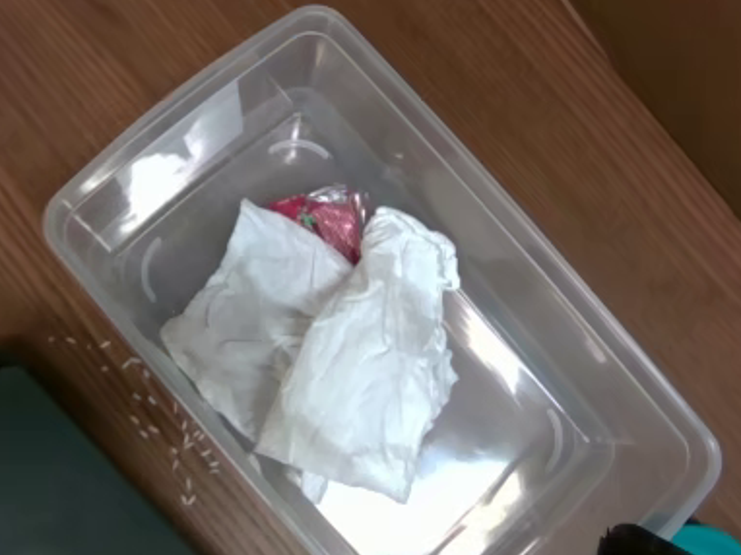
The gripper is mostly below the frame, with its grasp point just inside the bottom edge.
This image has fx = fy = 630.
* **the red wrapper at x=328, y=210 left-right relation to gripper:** right
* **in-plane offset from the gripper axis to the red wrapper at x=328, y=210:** right by 17 mm, down by 34 mm
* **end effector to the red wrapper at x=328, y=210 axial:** 309 mm
